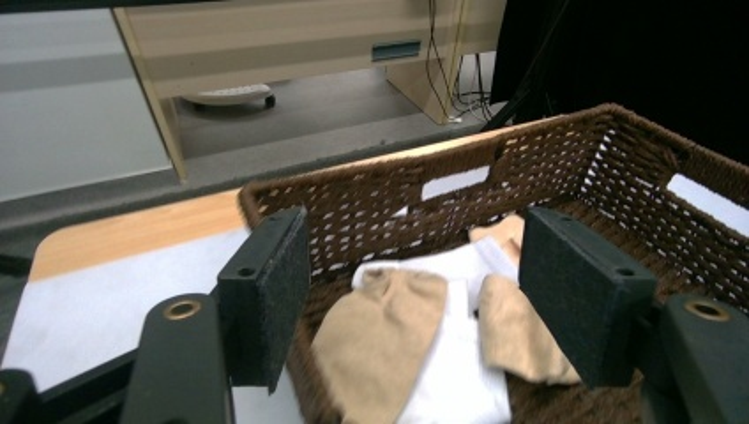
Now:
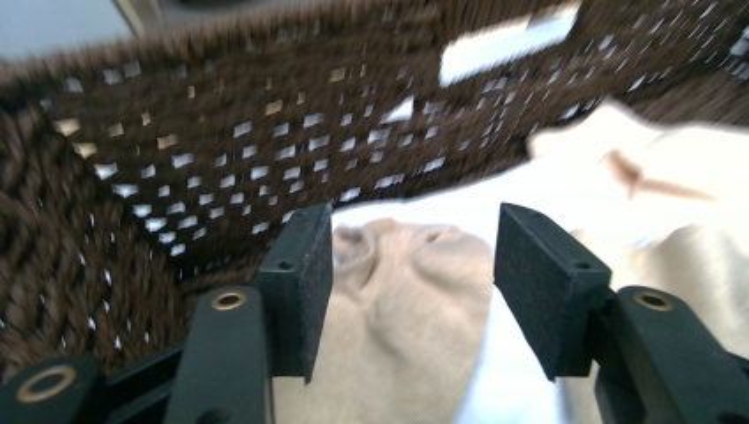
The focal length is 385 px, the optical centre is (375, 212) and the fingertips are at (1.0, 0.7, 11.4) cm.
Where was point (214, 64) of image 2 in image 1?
[327, 186]
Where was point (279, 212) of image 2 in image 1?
[330, 263]
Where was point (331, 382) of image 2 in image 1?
[366, 340]
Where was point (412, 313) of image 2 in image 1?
[408, 306]
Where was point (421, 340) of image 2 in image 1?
[412, 317]
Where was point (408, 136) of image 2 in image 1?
[404, 225]
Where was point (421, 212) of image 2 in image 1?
[410, 265]
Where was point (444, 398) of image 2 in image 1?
[423, 342]
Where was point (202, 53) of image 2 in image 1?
[325, 182]
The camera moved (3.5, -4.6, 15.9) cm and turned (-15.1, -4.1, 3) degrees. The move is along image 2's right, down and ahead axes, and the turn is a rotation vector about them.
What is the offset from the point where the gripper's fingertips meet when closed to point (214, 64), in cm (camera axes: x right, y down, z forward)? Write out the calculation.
Same point in image 1: (327, 186)
Lens distortion: small
Corrected for the turn = (327, 186) rotated by (15.1, 4.1, -3) degrees = (349, 82)
Parallax in x = 349 − 214 = 135 px
Pixels from centre = 349 − 375 = -26 px
Depth = (focal length × move right − pixels from centre × move ahead) / parallax = (385 × 3.5 − (-26) × 15.9) / 135 = (1347.5 − (-413.4)) / 135 = 1760.9 / 135 = 13.0 cm
Right of the camera = (x − centre x) × depth / focal length = (214 − 375) × 13.0 / 385 = -5.4 cm
Down from the camera = (y − centre y) × depth / focal length = (64 − 212) × 13.0 / 385 = -5.0 cm
Offset = (right, down, depth) − fingertips = (-5.4, -5.0, 13.0) − (1.0, 0.7, 11.4) = (-6.4, -5.7, 1.6) cm
Would the fingertips close on that exact spot? no
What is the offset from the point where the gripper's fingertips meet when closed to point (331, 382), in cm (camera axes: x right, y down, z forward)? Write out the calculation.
Same point in image 1: (366, 340)
Lens distortion: small
Corrected for the turn = (366, 340) rotated by (15.1, 4.1, -3) degrees = (397, 234)
Parallax in y = 234 − 382 = -148 px
Pixels from centre = 234 − 212 = 22 px
Depth = (focal length × move down − pixels from centre × move ahead) / parallax = (385 × (-4.6) − 22 × 15.9) / (-148) = (-1771 − 349.8) / (-148) = -2120.8 / (-148) = 14.3 cm
Right of the camera = (x − centre x) × depth / focal length = (331 − 375) × 14.3 / 385 = -1.6 cm
Down from the camera = (y − centre y) × depth / focal length = (382 − 212) × 14.3 / 385 = 6.3 cm
Offset = (right, down, depth) − fingertips = (-1.6, 6.3, 14.3) − (1.0, 0.7, 11.4) = (-2.6, 5.6, 2.9) cm
Would the fingertips close on that exact spot? no
